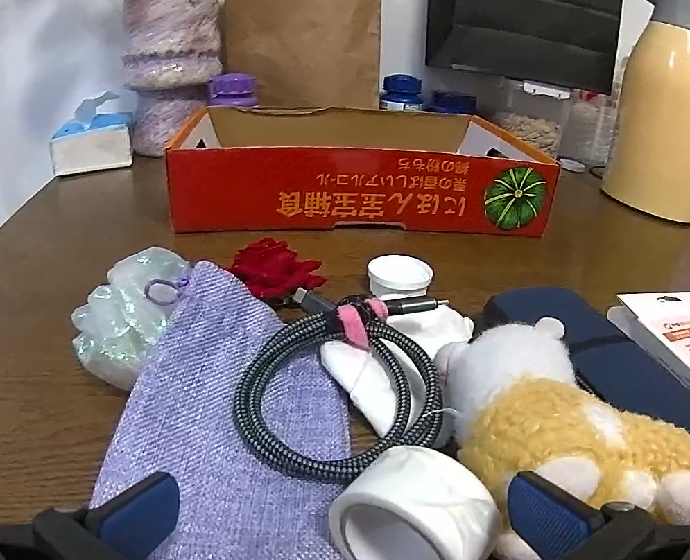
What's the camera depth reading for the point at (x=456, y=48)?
61.6 cm
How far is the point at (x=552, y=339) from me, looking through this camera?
21.1 cm
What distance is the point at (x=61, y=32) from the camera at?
62.5 cm
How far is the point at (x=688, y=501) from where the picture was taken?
12.8 cm
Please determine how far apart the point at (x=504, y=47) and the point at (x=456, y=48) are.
6.6 cm
